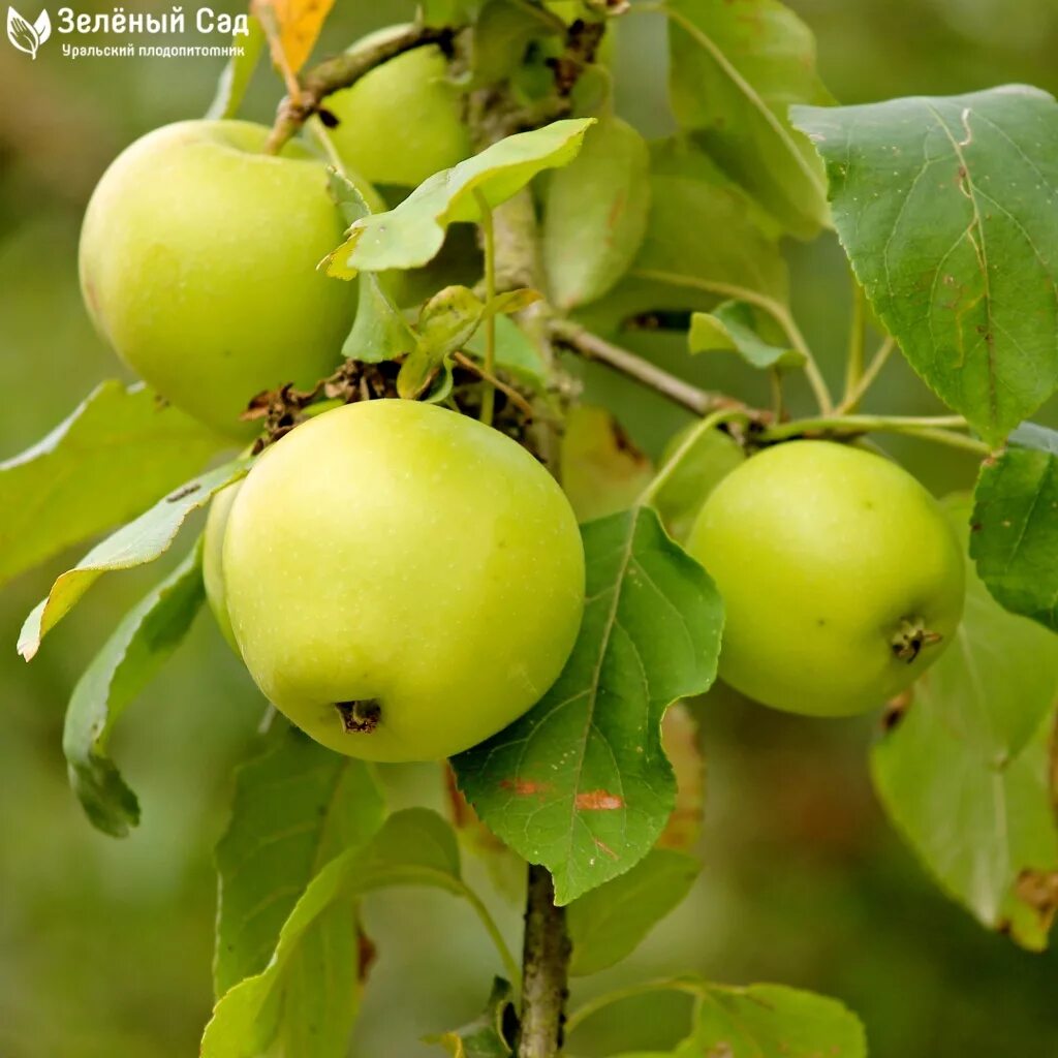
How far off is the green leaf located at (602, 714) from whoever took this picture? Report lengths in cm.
41.3 cm

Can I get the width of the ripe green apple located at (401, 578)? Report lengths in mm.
66 mm

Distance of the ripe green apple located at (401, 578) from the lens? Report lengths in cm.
36.9 cm

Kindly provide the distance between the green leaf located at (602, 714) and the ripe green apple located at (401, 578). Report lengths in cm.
6.4 cm

